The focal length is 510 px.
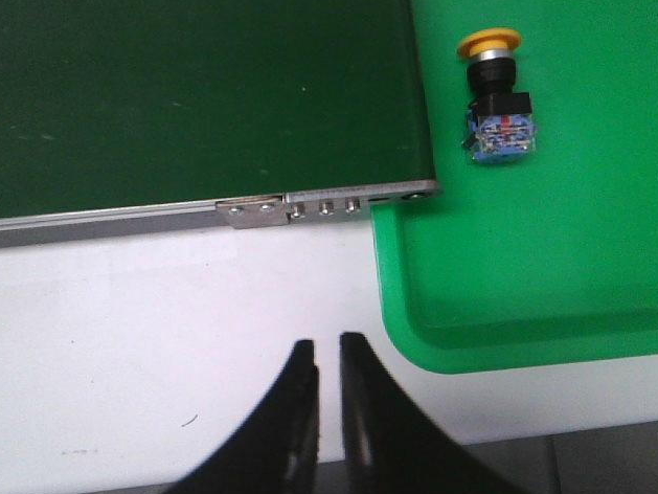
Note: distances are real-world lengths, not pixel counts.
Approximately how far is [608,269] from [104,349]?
299mm

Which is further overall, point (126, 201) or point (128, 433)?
point (128, 433)

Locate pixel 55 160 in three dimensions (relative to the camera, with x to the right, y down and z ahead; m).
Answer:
(-0.127, -0.040, 0.241)

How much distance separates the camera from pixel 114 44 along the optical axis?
0.250 meters

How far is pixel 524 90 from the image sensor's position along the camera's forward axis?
0.322 m

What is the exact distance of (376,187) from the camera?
0.249 meters

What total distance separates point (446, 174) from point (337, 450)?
17.3 cm

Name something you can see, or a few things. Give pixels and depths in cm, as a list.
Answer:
- bright green tray (580,269): 30.9 cm
- button (496,96): 29.7 cm

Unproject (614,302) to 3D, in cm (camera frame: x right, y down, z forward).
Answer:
(17.0, 3.3, 30.7)

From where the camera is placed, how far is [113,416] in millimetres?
291

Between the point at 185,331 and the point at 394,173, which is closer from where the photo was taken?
the point at 394,173

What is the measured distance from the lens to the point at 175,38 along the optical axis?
9.94 inches

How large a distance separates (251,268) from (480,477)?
247mm

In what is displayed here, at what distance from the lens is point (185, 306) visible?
0.300 meters

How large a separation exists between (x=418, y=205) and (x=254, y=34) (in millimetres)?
135

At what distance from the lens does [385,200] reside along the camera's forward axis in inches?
10.35

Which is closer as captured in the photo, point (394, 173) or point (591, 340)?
point (394, 173)

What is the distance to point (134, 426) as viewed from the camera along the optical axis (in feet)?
0.951
